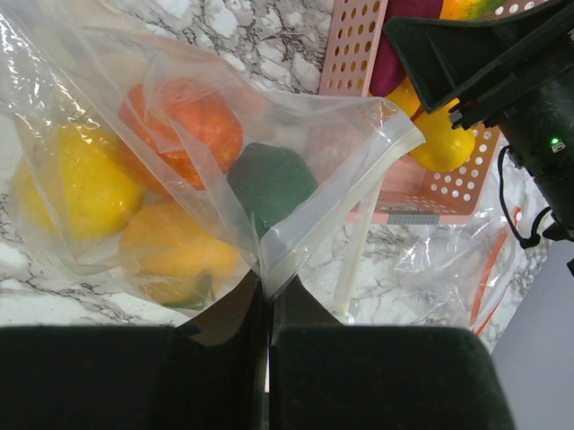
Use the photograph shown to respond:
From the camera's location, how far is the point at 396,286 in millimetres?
528

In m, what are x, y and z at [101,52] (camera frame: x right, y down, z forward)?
(-0.140, -0.124, 0.258)

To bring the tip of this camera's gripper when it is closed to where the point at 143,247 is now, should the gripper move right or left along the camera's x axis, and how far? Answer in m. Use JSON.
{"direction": "left", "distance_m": 0.090}

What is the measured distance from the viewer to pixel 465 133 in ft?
1.248

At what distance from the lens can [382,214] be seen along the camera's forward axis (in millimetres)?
350

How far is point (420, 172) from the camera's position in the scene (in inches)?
18.25

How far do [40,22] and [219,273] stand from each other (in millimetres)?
213

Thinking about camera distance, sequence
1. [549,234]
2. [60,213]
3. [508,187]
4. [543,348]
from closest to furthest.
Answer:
[60,213] → [549,234] → [508,187] → [543,348]

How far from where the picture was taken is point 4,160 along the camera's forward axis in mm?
252

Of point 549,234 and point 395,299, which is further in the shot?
point 395,299

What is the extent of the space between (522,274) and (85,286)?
30.99 inches

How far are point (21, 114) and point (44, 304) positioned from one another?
0.515 feet

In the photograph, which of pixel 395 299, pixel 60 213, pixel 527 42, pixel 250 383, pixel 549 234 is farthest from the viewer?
pixel 395 299

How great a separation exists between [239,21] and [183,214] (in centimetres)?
18.0

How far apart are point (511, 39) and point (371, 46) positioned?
0.318 feet

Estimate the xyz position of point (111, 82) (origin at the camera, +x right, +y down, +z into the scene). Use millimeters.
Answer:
(-127, -98, 248)

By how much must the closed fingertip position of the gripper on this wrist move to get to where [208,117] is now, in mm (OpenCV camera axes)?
(-48, -87, 87)

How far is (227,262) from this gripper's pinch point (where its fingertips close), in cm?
8.9

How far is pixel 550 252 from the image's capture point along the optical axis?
29.90 inches

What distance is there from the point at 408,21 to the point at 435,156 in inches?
7.05

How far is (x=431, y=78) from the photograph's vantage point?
0.832 feet

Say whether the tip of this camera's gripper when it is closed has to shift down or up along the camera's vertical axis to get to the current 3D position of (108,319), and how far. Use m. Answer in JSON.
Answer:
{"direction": "down", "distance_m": 0.076}

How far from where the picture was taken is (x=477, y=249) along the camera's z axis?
0.606m

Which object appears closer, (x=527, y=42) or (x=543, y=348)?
(x=527, y=42)

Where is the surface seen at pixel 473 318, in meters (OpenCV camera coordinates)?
(0.358, 0.193, 0.683)

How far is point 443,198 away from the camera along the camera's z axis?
44.5 centimetres
